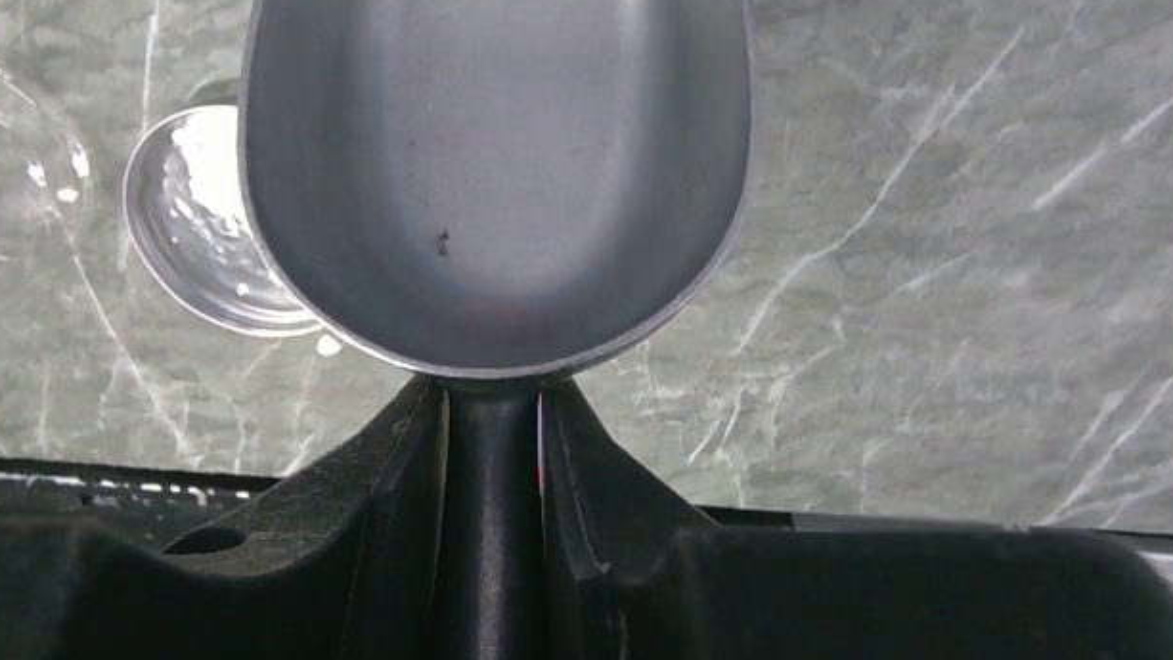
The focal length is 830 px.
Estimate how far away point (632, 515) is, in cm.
8.1
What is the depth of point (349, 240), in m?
0.145
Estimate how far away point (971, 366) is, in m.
0.287
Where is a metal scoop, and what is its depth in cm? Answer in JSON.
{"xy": [498, 90], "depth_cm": 15.8}
